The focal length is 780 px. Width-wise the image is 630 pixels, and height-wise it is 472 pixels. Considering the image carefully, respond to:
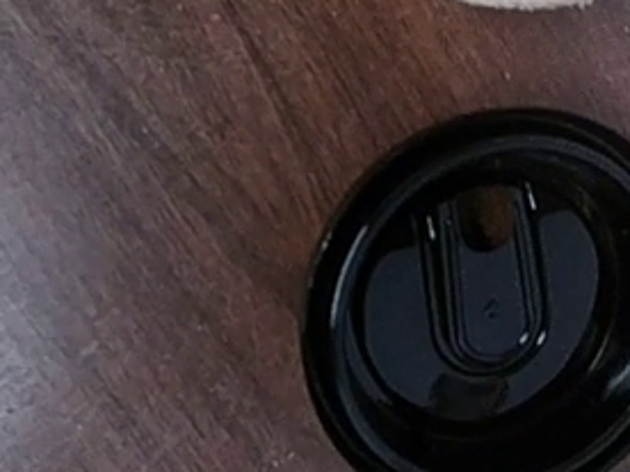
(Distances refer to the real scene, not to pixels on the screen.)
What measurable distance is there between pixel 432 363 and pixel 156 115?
0.268 ft

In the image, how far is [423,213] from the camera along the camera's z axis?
0.159 m

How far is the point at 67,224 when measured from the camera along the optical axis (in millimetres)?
163

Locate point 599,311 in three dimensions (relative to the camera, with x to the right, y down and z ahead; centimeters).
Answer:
(6.6, 1.7, 17.2)

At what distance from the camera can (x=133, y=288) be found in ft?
0.546

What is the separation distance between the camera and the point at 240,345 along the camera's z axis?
6.72 inches

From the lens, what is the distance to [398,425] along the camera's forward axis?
0.161 m

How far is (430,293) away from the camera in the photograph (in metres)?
0.167

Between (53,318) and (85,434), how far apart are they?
2.8cm

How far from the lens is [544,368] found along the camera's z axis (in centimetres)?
17.4

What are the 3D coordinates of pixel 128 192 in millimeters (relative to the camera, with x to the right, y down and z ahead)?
(-40, -9, 164)

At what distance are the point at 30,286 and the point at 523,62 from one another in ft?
0.402

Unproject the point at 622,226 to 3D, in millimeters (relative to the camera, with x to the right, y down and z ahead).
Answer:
(67, -2, 160)

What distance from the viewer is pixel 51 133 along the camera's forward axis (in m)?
0.161

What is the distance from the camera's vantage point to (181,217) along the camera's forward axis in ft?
0.545

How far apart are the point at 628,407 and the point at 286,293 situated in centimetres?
8.2

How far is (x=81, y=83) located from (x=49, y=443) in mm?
82

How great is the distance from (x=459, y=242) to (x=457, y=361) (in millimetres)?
28
